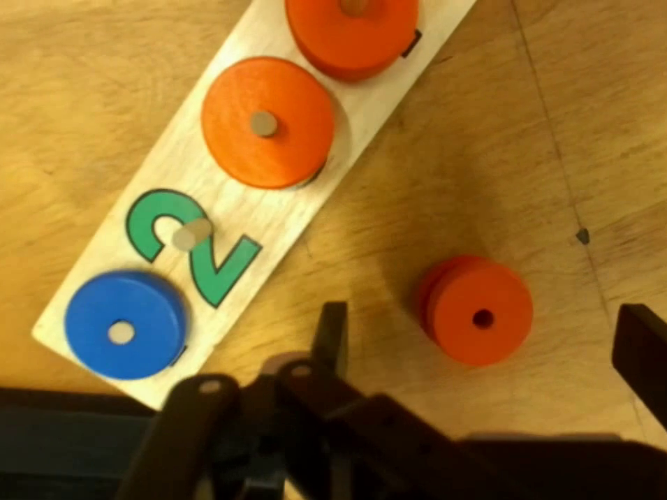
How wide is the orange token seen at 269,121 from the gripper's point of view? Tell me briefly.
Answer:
Probably around 3.6 cm.
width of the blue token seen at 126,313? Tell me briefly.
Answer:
3.7 cm, roughly.
